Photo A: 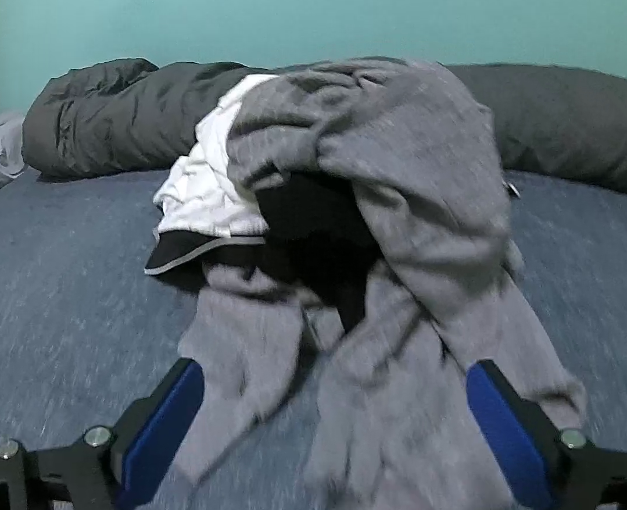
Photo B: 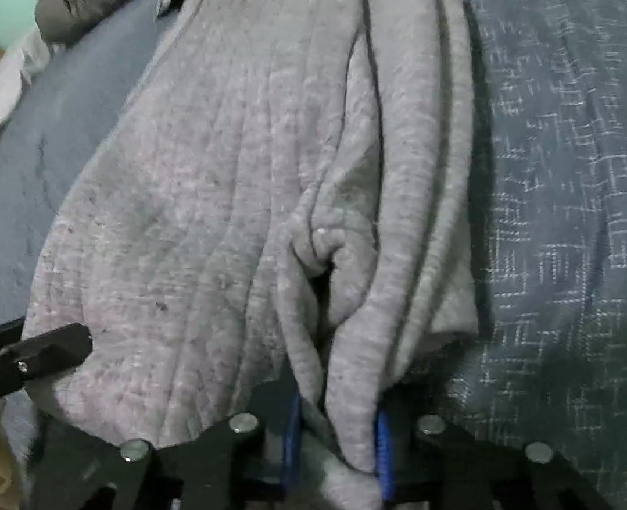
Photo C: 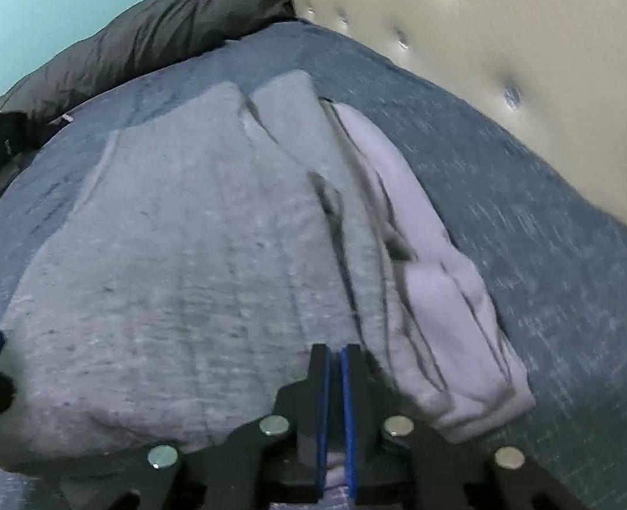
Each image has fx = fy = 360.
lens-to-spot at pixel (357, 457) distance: 7.0 centimetres.
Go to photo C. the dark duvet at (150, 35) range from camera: 68.8 centimetres.
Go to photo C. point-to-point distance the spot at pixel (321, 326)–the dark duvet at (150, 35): 89.6 centimetres.
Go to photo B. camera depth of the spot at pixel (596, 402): 9.6 centimetres.
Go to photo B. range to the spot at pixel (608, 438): 8.7 centimetres.
